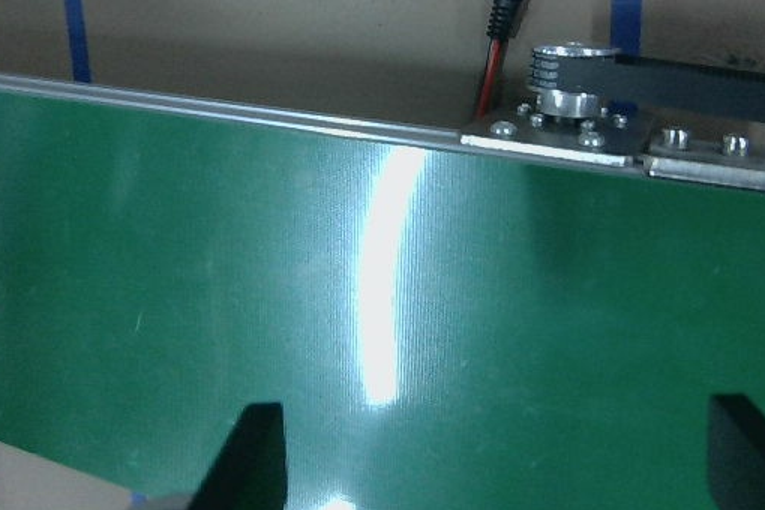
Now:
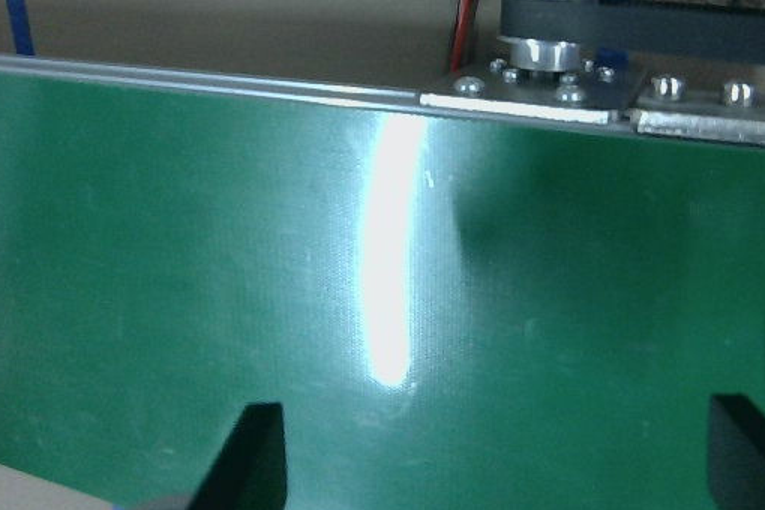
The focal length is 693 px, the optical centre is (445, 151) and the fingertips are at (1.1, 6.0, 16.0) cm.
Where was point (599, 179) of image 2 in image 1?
[612, 213]
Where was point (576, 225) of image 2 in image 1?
[588, 252]
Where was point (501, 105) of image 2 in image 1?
[531, 147]
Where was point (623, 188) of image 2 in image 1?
[633, 221]
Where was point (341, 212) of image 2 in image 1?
[357, 231]
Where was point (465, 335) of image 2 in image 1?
[466, 343]
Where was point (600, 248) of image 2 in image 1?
[608, 272]
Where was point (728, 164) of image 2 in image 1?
[723, 204]
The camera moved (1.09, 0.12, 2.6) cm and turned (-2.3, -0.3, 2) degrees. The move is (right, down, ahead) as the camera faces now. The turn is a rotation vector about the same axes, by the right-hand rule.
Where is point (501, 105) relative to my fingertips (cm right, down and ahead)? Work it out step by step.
Match in image 1: (531, 147)
Lens distortion: small
Without the rotation = (531, 147) rotated by (2.3, 0.3, -2) degrees = (534, 116)
Shift in x = 534 - 501 = 33 px
Pixels from centre = 534 - 445 = 89 px
Depth = (focal length · move right - pixels from centre · move ahead) / shift = (693 · 1.09 - 89 · 2.6) / 33 = (755.37 - 231.4) / 33 = 523.97 / 33 = 15.9 cm
Right of the camera = (x - centre x) · depth / focal length = (501 - 445) · 15.9 / 693 = 1.3 cm
Down from the camera = (y - centre y) · depth / focal length = (105 - 151) · 15.9 / 693 = -1.1 cm
From the fingertips = (right, down, depth) - fingertips = (1.3, -1.1, 15.9) - (1.1, 6.0, 16.0) = (0.2, -7.1, -0.1) cm
Would closing now pinch that exact spot? no
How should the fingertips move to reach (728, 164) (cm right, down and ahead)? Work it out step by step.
Match in image 1: (723, 204)
Lens distortion: small
Without the rotation = (723, 204) rotated by (2.3, 0.3, -2) degrees = (728, 166)
Shift in y = 166 - 164 = 2 px, too small to triangulate
Depth ≈ 14.6 cm
Right of the camera = (x - centre x) · depth / focal length = (728 - 445) · 14.6 / 693 = 6.0 cm
Down from the camera = (y - centre y) · depth / focal length = (164 - 151) · 14.6 / 693 = 0.3 cm
From the fingertips = (right, down, depth) - fingertips = (6.0, 0.3, 14.6) - (1.1, 6.0, 16.0) = (4.9, -5.7, -1.4) cm
Would closing now pinch that exact spot? no
